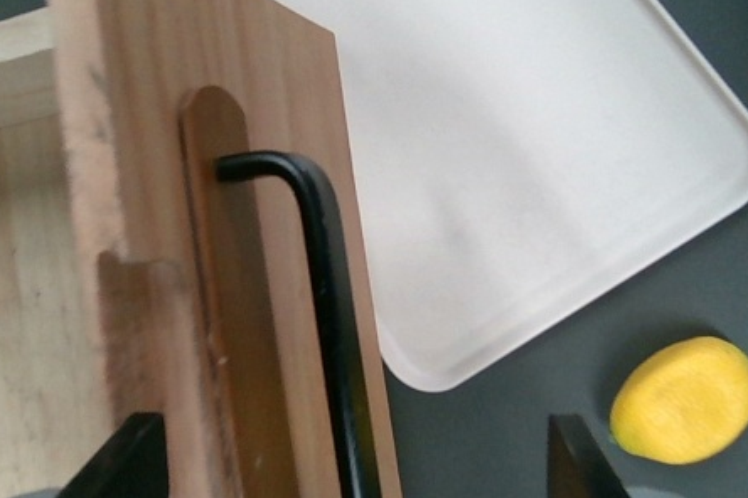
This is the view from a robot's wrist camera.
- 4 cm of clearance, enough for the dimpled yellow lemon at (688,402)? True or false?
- false
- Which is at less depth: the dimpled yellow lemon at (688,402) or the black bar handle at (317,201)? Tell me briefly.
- Closer: the black bar handle
